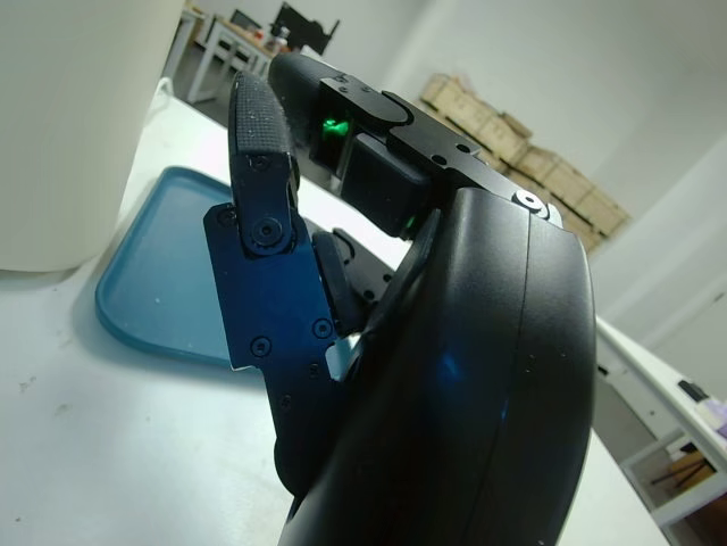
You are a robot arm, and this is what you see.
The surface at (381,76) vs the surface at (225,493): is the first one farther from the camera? yes
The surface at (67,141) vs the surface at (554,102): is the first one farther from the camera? no
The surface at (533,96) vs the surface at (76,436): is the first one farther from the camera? yes
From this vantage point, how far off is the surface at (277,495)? About 16.3 cm.
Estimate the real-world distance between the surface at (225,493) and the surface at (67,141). Looks like 17.0 cm.
